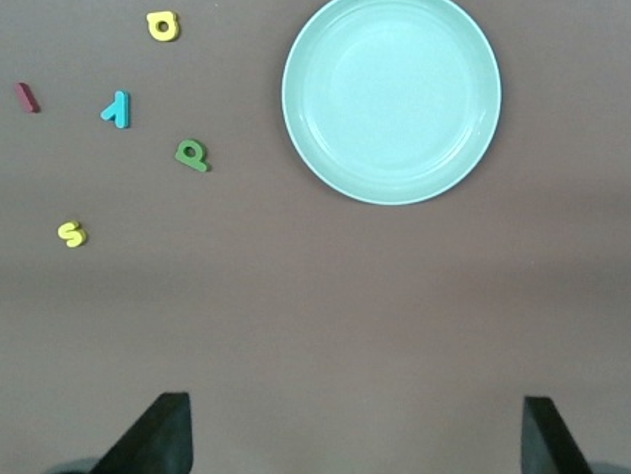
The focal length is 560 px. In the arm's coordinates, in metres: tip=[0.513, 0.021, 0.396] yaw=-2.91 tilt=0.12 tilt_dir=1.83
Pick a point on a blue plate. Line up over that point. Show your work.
Blue plate: pixel (390, 79)
Where the gripper would land: (382, 170)
Error right in the image ≈ 0.009 m
Error up in the image ≈ 0.086 m
Image right, in the arm's axes = (cos(yaw), sin(yaw)) = (cos(-2.91), sin(-2.91)) = (-0.973, -0.230)
Image up, in the arm's axes = (-sin(yaw), cos(yaw)) = (0.230, -0.973)
Move = error right · image right + error up · image up = 0.009 · (-0.973, -0.230) + 0.086 · (0.230, -0.973) = (0.011, -0.086) m
Target = tip + move = (0.513, 0.021) + (0.011, -0.086) = (0.524, -0.065) m
Length of the move = √(0.011² + (-0.086)²) = 0.087 m
Already lined up (within 0.02 m)? 0.087 ≥ 0.02, so no
